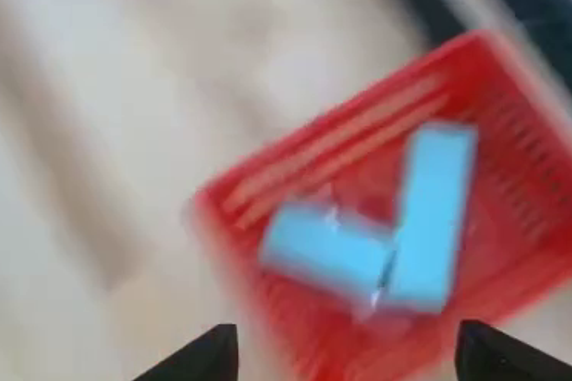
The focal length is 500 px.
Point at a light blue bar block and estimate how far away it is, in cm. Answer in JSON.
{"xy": [442, 142], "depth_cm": 24.4}
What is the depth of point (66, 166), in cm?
27.4
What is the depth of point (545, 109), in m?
0.211
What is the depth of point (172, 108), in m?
0.276
